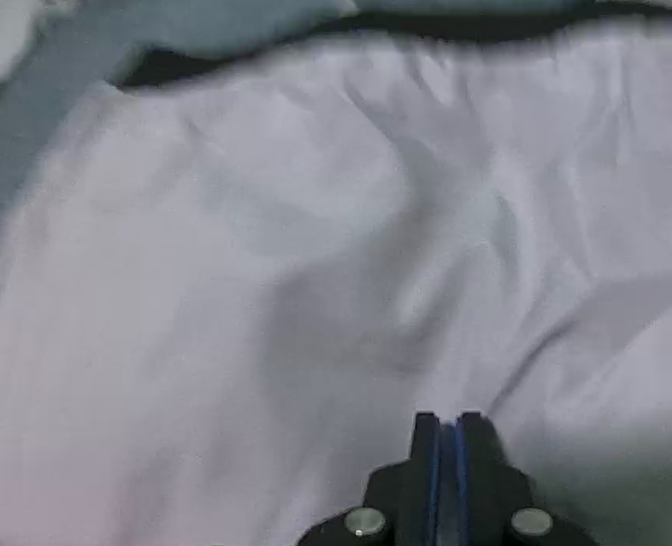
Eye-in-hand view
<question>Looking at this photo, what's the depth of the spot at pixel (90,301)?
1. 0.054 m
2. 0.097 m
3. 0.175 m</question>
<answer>3</answer>
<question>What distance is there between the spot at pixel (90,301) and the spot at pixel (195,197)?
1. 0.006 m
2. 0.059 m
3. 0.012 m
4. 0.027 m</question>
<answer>2</answer>
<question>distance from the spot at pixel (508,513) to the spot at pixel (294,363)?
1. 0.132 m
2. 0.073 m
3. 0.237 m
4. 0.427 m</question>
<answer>2</answer>
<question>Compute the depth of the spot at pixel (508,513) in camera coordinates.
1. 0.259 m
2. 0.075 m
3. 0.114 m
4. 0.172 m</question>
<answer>2</answer>
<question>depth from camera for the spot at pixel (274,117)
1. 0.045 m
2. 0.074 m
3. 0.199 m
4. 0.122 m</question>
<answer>3</answer>
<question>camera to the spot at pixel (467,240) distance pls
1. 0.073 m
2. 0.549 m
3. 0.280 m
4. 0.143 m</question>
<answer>4</answer>
